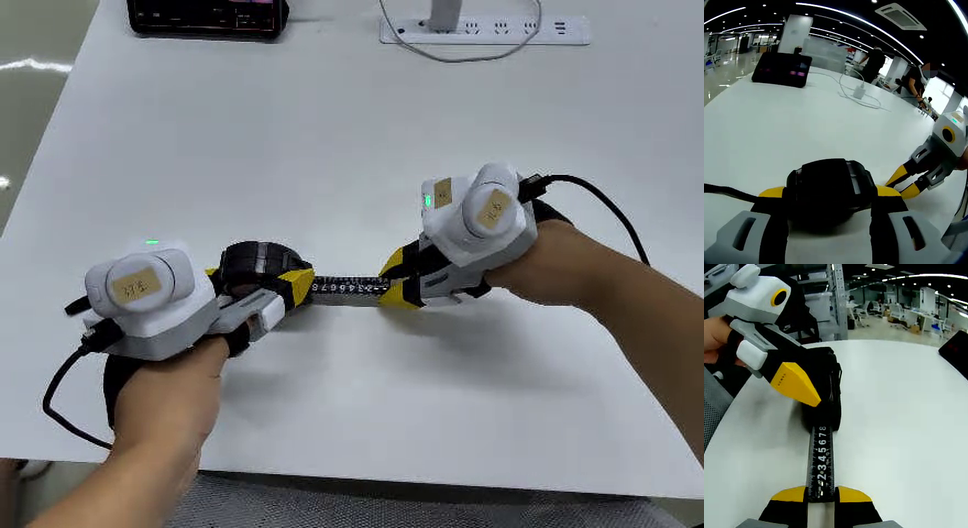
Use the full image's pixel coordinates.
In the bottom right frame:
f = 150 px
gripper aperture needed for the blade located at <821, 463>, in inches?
~1 inch

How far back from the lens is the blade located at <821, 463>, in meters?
~0.13 meters

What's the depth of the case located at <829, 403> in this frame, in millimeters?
~172 millimeters

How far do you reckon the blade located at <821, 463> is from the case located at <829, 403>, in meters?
~0.07 meters

